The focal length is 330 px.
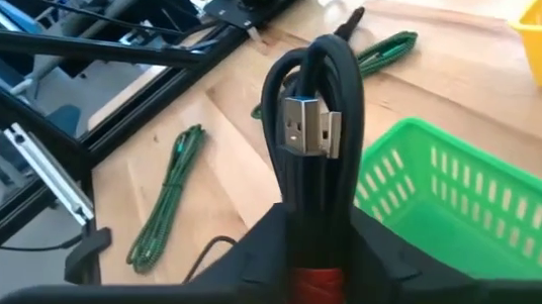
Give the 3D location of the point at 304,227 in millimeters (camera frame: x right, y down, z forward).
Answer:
(9, 20, 85)

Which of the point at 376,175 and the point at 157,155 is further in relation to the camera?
the point at 157,155

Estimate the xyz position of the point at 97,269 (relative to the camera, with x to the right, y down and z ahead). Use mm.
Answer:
(-176, 119, 334)

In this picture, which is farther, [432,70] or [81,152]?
[81,152]

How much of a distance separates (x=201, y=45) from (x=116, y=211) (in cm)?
26.1

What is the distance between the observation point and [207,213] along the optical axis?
30.2cm

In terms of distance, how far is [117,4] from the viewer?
2.814 ft

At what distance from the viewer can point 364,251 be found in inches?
3.04

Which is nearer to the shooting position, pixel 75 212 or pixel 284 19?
pixel 75 212

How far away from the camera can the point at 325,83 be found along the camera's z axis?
0.275ft

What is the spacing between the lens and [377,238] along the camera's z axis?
0.250ft

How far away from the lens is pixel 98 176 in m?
0.46

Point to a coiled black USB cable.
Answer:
(314, 128)

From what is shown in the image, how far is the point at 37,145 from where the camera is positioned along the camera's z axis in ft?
1.38

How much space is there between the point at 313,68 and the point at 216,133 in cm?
30.4

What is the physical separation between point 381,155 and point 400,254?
0.12m

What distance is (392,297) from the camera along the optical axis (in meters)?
0.06

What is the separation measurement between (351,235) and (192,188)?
27.2cm
